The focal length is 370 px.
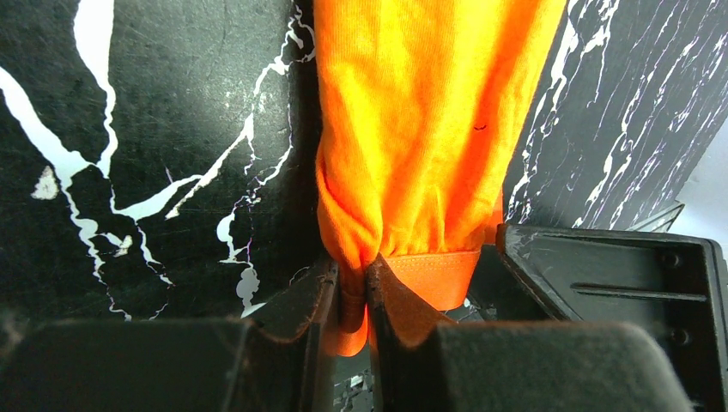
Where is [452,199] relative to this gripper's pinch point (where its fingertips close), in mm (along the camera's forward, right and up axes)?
(1, 41, 22)

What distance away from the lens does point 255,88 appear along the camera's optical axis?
0.100 metres

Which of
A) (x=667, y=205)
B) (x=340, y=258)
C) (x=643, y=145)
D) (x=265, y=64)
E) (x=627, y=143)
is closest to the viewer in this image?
(x=265, y=64)

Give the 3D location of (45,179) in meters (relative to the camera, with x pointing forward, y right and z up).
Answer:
(0.082, -0.069, 0.007)

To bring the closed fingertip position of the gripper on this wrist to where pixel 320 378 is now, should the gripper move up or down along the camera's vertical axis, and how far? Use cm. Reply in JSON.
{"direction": "down", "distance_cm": 1.8}

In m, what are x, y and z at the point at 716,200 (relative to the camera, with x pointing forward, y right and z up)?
(0.583, 0.571, 0.015)

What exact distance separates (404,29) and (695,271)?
14.8cm

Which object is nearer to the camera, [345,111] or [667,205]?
[345,111]

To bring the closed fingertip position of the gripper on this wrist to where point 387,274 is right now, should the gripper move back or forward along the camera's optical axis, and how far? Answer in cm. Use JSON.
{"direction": "back", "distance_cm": 4.0}

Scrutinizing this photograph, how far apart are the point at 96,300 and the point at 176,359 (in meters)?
0.091

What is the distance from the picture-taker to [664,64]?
0.277 meters

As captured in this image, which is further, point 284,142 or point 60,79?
point 284,142

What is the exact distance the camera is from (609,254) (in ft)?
0.503

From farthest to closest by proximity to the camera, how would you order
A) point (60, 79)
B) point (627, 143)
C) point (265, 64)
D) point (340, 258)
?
point (627, 143)
point (340, 258)
point (265, 64)
point (60, 79)

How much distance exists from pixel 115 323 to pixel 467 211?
0.136 m

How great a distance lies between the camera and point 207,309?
0.126 metres

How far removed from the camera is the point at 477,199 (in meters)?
0.149

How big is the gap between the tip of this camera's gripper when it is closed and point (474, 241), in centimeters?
5.5

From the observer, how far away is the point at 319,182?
117 millimetres

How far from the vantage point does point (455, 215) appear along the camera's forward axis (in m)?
0.152

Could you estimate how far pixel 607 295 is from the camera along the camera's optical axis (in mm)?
148

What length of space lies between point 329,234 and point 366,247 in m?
0.013

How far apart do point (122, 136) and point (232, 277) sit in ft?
0.190

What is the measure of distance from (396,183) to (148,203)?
77 mm

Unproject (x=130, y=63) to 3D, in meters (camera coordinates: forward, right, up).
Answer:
(0.081, -0.050, 0.032)

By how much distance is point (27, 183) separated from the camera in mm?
80

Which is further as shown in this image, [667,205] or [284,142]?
[667,205]
